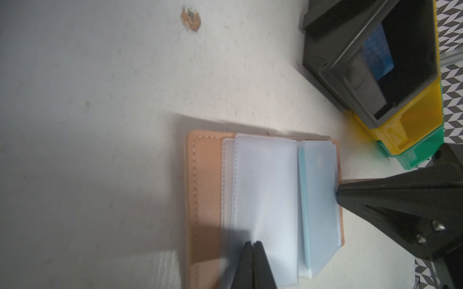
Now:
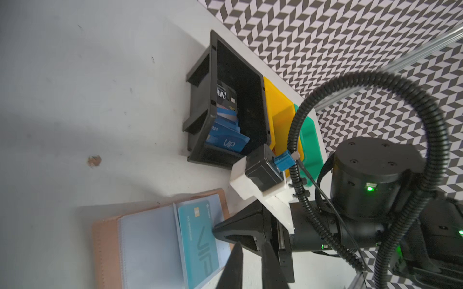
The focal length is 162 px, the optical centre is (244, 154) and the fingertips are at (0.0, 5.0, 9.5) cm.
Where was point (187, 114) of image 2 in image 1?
[306, 6]
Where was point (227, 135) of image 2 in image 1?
[372, 50]
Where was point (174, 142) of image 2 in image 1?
[288, 44]
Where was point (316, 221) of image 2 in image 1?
out of view
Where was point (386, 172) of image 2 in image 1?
out of view
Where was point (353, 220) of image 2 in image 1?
out of view
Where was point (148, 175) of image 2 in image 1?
[259, 83]
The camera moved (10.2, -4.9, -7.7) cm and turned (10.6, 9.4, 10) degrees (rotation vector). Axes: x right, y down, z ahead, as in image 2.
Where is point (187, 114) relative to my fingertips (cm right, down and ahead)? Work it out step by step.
Same point in image 1: (306, 6)
Lens distortion: small
Corrected for the turn = (306, 6) rotated by (-10.6, -9.4, -10) degrees = (252, 52)
Parallax in x = 252 - 187 = 65 px
Pixels from centre = 252 - 244 = 8 px
Depth = (focal length · move right - pixels from centre · move ahead) / parallax = (162 · 10.2 - 8 · (-7.7)) / 65 = (1652.4 - (-61.6)) / 65 = 1714 / 65 = 26.4 cm
Right of the camera ≈ -9.2 cm
Down from the camera ≈ -6.0 cm
From the fingertips = (right, down, depth) - fingertips = (-9.2, -6.0, 26.4) - (0.0, 5.0, 9.5) = (-9.2, -11.0, 16.9) cm
Would the fingertips close on that exact spot? no
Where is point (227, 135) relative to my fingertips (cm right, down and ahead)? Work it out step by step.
Same point in image 1: (372, 50)
Lens distortion: small
Corrected for the turn = (372, 50) rotated by (-10.6, -9.4, -10) degrees = (311, 81)
Parallax in x = 311 - 227 = 84 px
Pixels from centre = 311 - 244 = 67 px
Depth = (focal length · move right - pixels from centre · move ahead) / parallax = (162 · 10.2 - 67 · (-7.7)) / 84 = (1652.4 - (-515.9)) / 84 = 2168.3 / 84 = 25.8 cm
Right of the camera ≈ -2.7 cm
Down from the camera ≈ -2.8 cm
From the fingertips = (right, down, depth) - fingertips = (-2.7, -2.8, 25.8) - (0.0, 5.0, 9.5) = (-2.7, -7.8, 16.3) cm
Would the fingertips close on that exact spot? no
